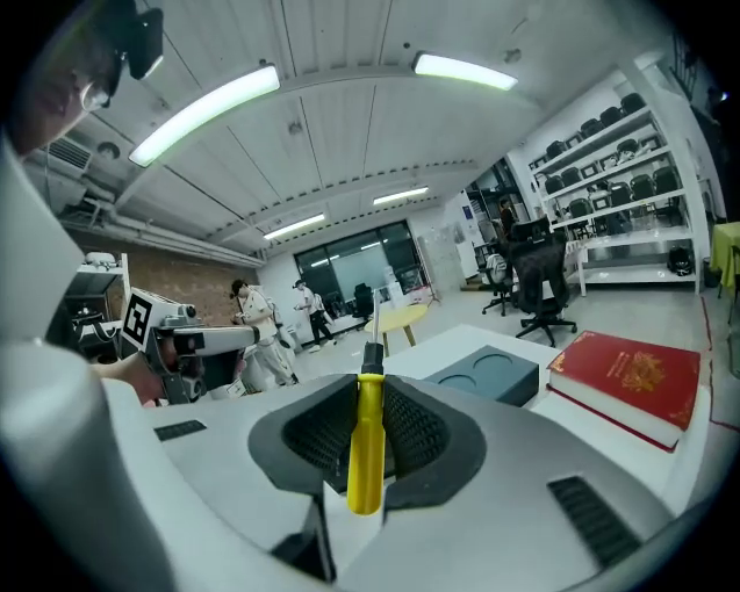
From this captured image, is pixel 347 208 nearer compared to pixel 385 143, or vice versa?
pixel 385 143

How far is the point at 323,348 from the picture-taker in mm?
3922

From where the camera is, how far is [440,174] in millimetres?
2993

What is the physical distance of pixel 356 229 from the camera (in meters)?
4.648

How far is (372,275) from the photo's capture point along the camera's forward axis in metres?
4.744

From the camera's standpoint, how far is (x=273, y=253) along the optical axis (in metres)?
4.391

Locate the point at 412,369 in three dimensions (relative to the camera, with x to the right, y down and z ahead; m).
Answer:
(0.140, 0.242, 0.547)

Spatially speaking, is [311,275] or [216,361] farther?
[311,275]

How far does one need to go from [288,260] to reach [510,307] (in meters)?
5.012

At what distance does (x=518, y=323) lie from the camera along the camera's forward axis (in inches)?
72.03

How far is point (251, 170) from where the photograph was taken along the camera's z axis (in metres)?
1.672

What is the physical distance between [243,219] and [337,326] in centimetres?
331.2

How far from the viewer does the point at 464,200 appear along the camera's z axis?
14.974ft

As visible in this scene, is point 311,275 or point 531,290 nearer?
point 531,290

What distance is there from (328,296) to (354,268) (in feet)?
3.405

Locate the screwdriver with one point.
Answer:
[364, 446]

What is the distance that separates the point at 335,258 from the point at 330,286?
764mm

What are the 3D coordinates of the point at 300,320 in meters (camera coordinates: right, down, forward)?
(-1.855, 0.671, 4.508)
